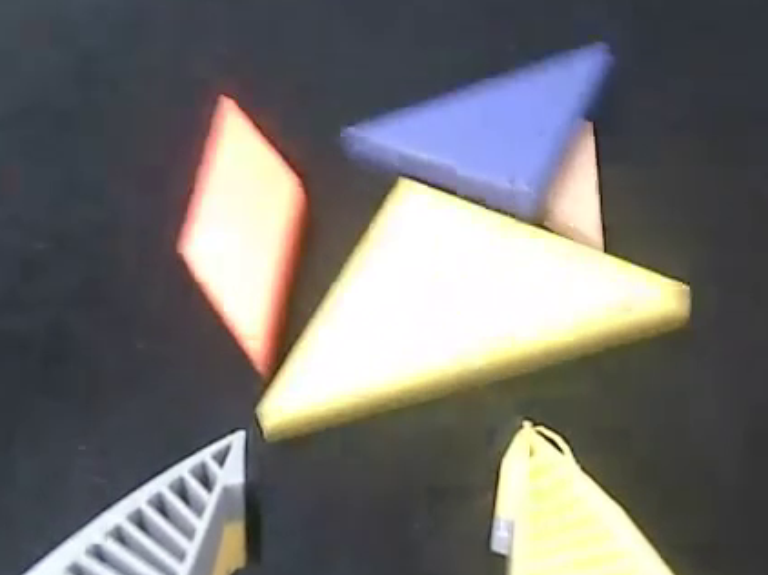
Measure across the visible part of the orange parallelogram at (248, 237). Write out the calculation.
Real size ~ 3.2 cm
Opposite edges: (185, 223), (298, 248)
Apparent size = sqrt((298 - 185)**2 + (248 - 223)**2) = 116 px
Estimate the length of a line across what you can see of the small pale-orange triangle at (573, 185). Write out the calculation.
Real size ~ 1.2 cm
Opposite edges: (548, 188), (597, 184)
Apparent size = sqrt((597 - 548)**2 + (188 - 184)**2) = 49 px
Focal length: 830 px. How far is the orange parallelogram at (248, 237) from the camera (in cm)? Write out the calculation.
Depth = focal length * real size / apparent size = 830 * 3.2 / 116 = 22.9 cm
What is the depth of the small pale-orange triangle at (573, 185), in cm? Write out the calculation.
Depth = focal length * real size / apparent size = 830 * 1.2 / 49 = 20.3 cm
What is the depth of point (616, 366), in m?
0.188
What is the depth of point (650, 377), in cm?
18.5
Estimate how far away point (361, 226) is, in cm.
21.5
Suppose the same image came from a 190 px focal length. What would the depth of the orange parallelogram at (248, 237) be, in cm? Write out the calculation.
Depth = focal length * real size / apparent size = 190 * 3.2 / 116 = 5.2 cm
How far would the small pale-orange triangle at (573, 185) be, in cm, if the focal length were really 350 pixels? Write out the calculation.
Depth = focal length * real size / apparent size = 350 * 1.2 / 49 = 8.6 cm
